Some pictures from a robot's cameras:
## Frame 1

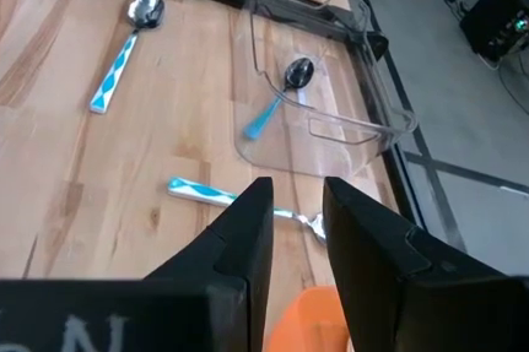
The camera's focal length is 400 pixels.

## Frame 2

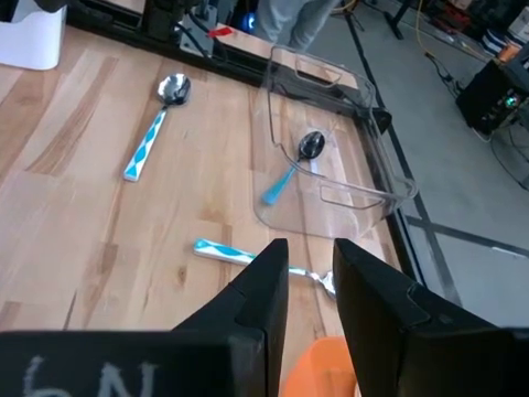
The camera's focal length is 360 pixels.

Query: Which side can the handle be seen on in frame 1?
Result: left
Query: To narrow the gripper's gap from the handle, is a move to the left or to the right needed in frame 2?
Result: left
